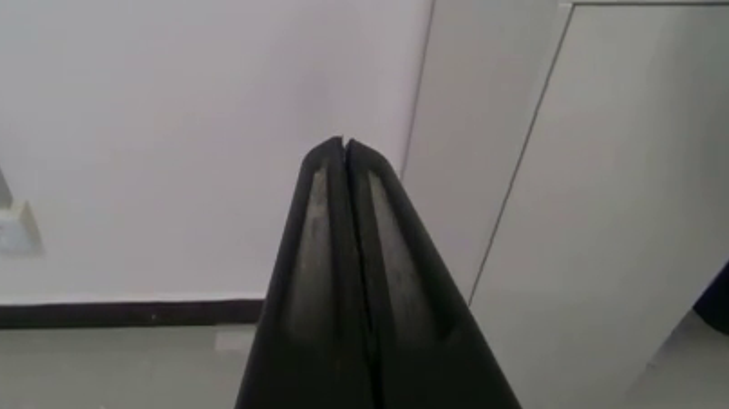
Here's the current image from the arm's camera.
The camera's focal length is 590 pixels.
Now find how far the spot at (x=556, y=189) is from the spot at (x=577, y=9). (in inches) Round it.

5 inches

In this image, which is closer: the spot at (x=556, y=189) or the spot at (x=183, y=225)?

The spot at (x=556, y=189)

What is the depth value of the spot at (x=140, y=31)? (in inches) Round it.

24 inches

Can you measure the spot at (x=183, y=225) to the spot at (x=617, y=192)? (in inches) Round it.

22 inches

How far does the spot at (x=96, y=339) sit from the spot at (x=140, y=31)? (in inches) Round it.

22 inches

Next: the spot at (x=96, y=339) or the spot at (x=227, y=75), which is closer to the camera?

The spot at (x=227, y=75)

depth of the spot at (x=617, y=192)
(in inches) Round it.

18 inches

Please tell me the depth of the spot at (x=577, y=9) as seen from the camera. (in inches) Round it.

14 inches

